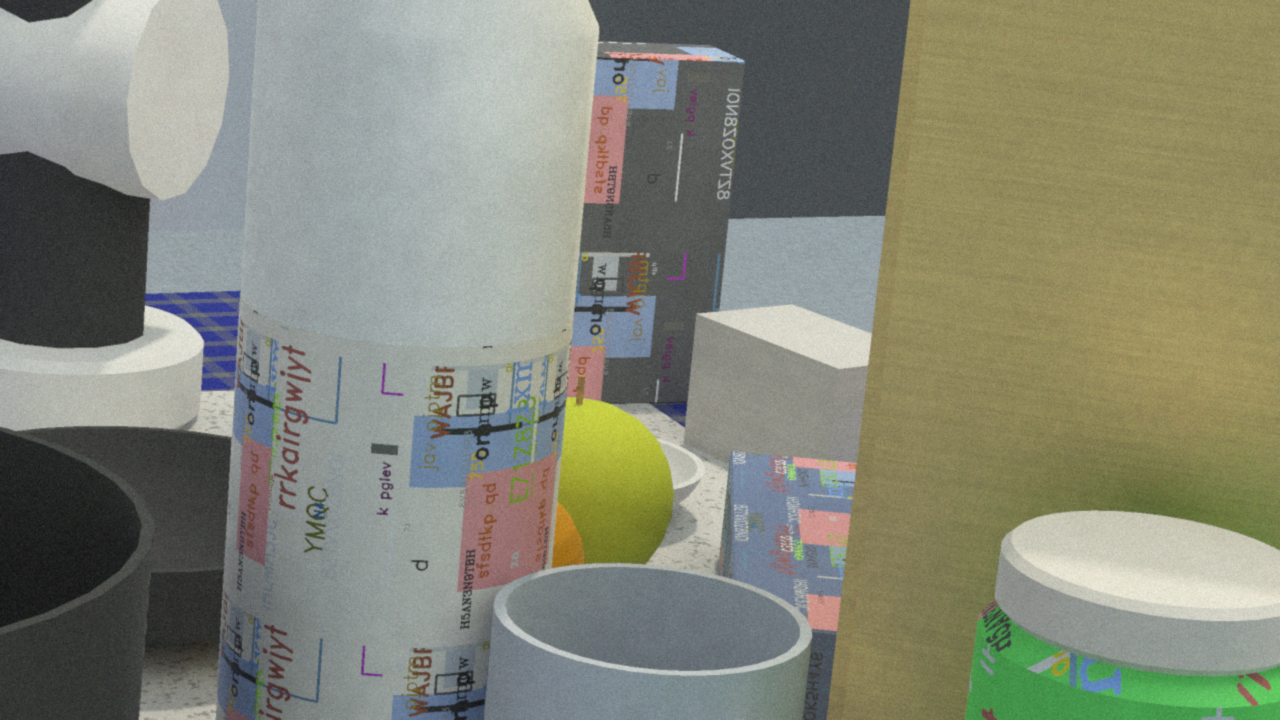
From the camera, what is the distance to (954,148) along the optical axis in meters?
0.679

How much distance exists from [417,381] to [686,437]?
0.496 metres

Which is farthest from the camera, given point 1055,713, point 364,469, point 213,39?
point 213,39

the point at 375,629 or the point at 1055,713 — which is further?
the point at 375,629

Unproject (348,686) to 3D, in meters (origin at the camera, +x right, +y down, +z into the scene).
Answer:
(-0.075, 0.084, 0.735)

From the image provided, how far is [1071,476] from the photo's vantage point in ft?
2.265

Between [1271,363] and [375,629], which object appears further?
[375,629]

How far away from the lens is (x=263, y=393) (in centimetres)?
73.1

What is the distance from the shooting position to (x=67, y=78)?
1.088 metres

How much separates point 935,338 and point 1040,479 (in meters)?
0.043

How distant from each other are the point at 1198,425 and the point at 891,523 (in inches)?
3.11

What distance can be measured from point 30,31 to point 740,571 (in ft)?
1.222

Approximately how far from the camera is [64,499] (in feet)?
2.413

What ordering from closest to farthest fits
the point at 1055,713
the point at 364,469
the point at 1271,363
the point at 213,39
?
the point at 1055,713 → the point at 1271,363 → the point at 364,469 → the point at 213,39

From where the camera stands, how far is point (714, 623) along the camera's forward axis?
763 mm

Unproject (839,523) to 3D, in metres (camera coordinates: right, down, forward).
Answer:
(0.069, 0.056, 0.980)

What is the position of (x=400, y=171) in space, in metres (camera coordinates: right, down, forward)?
(-0.059, -0.046, 0.701)

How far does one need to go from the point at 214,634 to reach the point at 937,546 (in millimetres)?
300

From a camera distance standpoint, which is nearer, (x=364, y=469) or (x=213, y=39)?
(x=364, y=469)

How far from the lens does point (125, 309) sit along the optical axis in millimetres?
1141

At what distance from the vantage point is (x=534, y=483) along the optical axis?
2.438 feet

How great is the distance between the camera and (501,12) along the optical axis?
0.700m

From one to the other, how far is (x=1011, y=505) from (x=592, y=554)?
0.306 m
